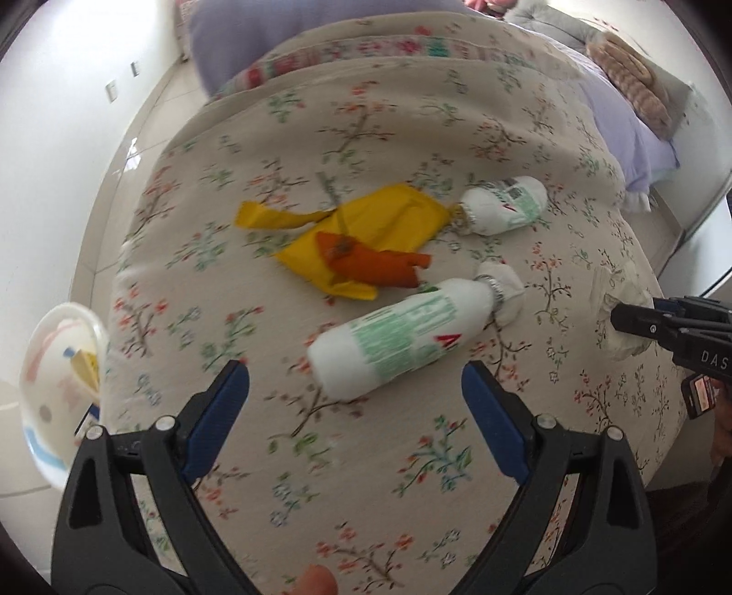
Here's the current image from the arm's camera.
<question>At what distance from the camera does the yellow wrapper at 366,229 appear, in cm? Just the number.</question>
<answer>18.6</answer>
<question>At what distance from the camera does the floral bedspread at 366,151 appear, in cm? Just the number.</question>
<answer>21.5</answer>
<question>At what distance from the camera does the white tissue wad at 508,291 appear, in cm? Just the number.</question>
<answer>16.6</answer>
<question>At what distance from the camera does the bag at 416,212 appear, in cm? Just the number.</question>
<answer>20.4</answer>
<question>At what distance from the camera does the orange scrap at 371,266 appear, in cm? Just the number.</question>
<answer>16.1</answer>
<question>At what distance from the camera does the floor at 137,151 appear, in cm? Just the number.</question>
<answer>80.7</answer>
